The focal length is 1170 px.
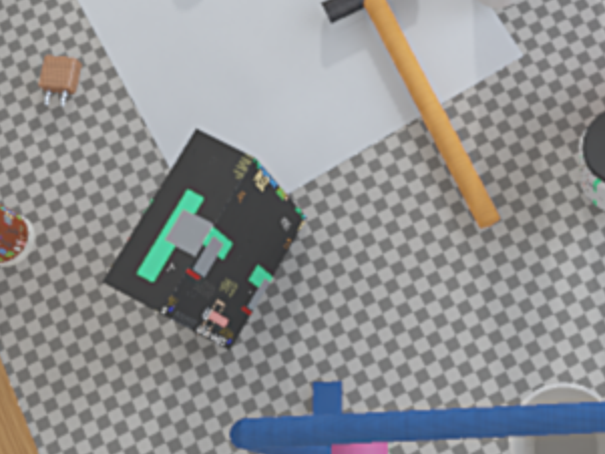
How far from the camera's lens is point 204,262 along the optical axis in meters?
1.114

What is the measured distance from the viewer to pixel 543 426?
2.869 ft

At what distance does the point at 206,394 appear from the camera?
4.201 feet

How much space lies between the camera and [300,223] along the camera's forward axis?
1294 mm

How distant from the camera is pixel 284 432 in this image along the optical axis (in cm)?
91.8

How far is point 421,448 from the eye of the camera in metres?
1.213

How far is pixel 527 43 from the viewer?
4.267ft

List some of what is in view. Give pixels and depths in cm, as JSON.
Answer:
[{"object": "charger", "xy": [59, 77], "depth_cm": 139.3}, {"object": "box", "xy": [208, 240], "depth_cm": 109.9}]

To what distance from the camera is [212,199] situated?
3.619 ft
